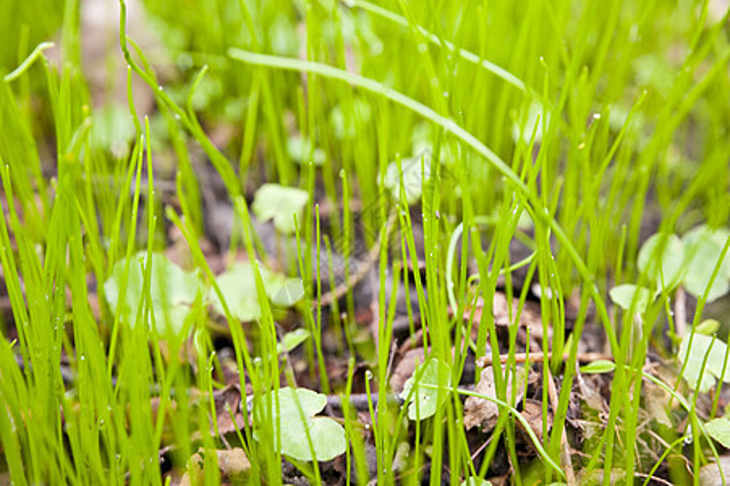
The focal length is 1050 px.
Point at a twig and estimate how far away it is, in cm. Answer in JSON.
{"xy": [539, 358], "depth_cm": 20.0}
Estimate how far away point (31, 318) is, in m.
0.180
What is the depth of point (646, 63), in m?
0.276
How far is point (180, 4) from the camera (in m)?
0.288
